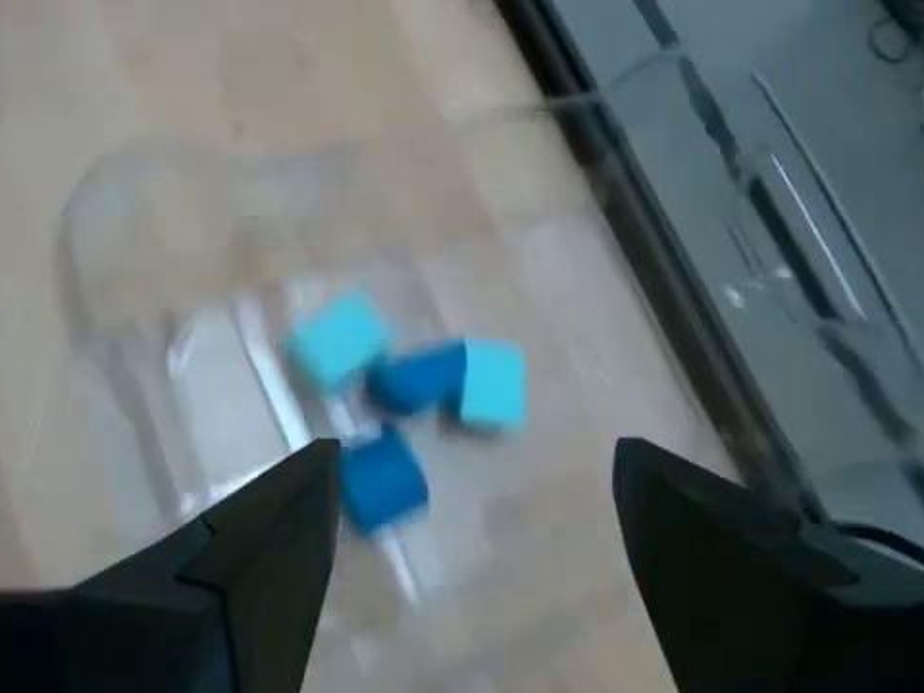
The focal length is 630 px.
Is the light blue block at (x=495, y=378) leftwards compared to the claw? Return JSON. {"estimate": false}
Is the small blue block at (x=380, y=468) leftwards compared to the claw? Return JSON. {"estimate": true}
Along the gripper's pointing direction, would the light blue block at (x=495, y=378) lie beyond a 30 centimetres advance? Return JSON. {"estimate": false}
